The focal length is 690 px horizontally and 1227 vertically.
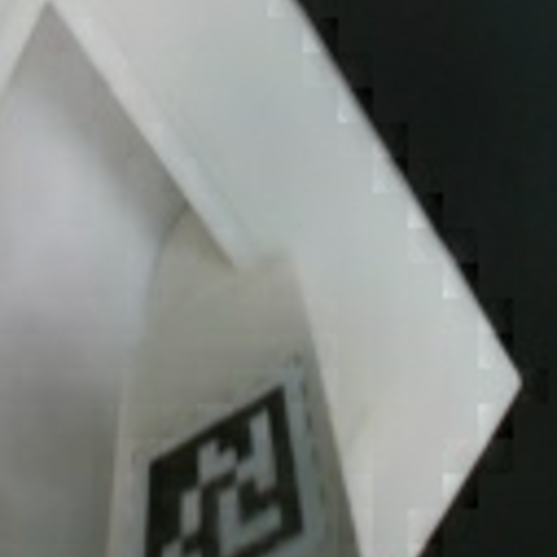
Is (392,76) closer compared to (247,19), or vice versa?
(247,19)

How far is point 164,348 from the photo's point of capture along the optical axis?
0.12m

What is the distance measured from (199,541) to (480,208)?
0.09m

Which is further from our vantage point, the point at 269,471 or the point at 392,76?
the point at 392,76

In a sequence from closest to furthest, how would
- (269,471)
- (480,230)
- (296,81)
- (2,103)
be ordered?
1. (269,471)
2. (296,81)
3. (2,103)
4. (480,230)

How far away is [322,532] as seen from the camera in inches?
3.16

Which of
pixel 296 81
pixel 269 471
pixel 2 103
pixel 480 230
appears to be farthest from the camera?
pixel 480 230

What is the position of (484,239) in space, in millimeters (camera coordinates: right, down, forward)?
(45, -5, 155)

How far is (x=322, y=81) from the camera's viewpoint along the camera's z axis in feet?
0.36

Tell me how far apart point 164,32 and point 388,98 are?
0.06 m

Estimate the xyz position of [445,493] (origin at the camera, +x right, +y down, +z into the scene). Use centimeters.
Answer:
(3.1, 2.2, 13.1)

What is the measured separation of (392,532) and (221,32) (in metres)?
0.06

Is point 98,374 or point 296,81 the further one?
point 98,374

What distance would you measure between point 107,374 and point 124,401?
33 millimetres

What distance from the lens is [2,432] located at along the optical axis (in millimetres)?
146

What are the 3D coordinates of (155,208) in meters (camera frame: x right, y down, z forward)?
(-0.025, -0.008, 0.140)

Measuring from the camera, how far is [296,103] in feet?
0.36

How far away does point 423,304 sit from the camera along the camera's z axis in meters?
0.12

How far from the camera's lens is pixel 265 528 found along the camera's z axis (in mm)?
84

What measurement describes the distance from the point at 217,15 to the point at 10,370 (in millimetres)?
69

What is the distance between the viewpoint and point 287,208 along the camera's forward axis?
0.376ft

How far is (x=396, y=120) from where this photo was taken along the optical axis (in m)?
0.14
